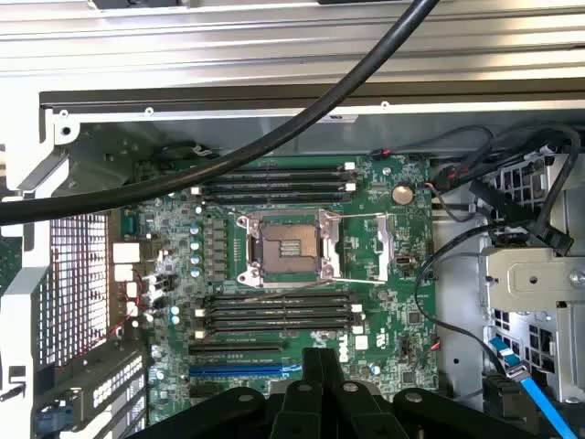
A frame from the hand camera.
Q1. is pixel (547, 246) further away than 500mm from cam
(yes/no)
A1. no

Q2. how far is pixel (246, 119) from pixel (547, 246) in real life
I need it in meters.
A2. 0.253

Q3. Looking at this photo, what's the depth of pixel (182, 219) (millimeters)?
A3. 358

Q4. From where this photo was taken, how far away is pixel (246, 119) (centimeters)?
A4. 21.7

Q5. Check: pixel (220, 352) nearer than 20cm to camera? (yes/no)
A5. no

